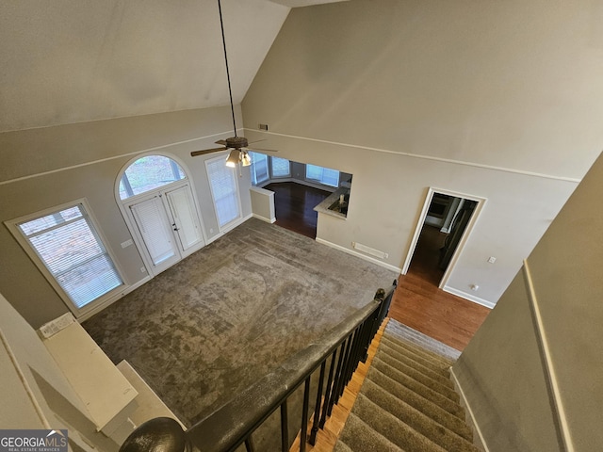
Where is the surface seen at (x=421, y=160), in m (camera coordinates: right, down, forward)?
(2.22, -1.21, 4.41)

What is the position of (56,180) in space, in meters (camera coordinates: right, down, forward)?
(-3.75, -0.70, 3.64)

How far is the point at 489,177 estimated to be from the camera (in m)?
3.97

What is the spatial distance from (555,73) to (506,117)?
62 centimetres

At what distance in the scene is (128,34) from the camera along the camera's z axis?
3033 mm

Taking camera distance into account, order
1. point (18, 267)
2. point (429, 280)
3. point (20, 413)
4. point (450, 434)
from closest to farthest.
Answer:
point (20, 413), point (450, 434), point (18, 267), point (429, 280)

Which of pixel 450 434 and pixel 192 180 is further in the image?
pixel 192 180

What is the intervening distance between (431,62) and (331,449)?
486cm

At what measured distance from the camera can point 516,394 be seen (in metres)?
1.62

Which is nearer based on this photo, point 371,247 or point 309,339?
point 309,339

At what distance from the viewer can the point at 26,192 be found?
340cm

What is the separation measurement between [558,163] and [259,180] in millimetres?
8307

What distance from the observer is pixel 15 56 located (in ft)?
8.34

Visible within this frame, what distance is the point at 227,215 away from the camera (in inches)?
275

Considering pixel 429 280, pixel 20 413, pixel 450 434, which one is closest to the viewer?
pixel 20 413

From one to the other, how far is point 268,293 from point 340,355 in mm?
3865

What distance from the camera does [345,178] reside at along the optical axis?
9078 millimetres

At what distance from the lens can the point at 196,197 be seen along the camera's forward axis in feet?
19.2

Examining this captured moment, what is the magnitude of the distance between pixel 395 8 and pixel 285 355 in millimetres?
5655

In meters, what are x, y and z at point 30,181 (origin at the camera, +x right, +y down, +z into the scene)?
(-3.86, -0.64, 3.40)

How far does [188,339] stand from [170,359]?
39cm

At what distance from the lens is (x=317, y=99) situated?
4930mm
